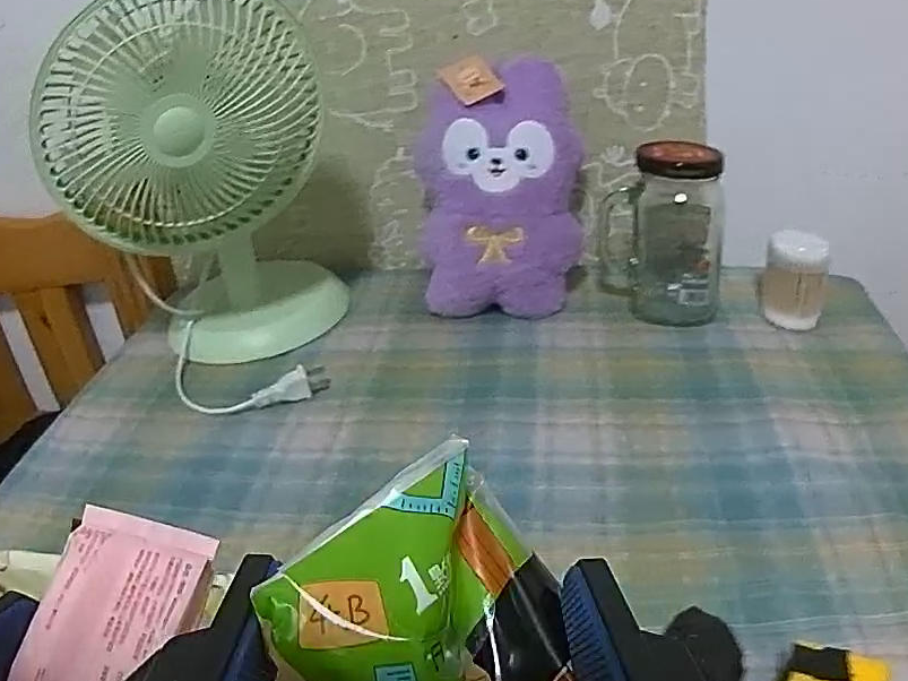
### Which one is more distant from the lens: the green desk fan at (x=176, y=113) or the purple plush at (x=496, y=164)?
the purple plush

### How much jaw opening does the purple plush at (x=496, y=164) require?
12 cm

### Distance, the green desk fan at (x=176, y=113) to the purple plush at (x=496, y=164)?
25 cm

